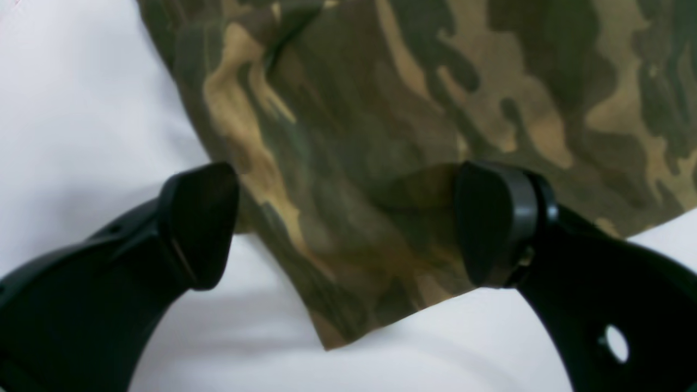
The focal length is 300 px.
**Is the spot at pixel (501, 62) nearer the camera than the spot at pixel (98, 57) is? True or false?**
True

**I'd like to know which is nearer the camera: the spot at pixel (510, 68) or the spot at pixel (166, 83).**
spot at pixel (510, 68)

**Quick check: how far is the spot at pixel (501, 62) from the spot at pixel (98, 57)? Measure in centimetres. Digits only.**
19

**What's the depth to the spot at pixel (415, 63)? Measure in centimetres. Digits only.**
11

